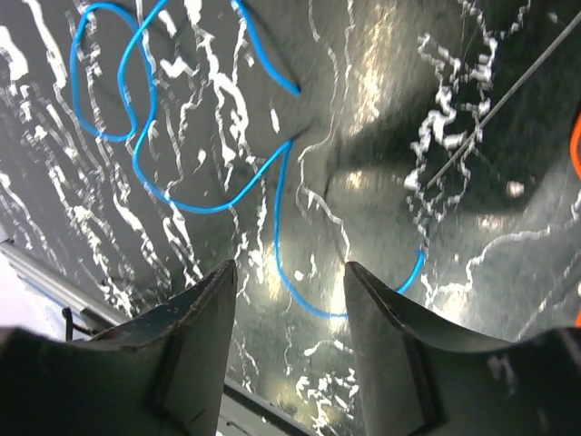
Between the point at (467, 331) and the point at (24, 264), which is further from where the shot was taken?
the point at (24, 264)
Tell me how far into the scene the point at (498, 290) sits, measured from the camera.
6.0 inches
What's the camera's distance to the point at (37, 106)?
10.6 inches
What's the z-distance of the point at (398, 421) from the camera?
2.9 inches
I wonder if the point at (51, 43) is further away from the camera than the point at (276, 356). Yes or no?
no
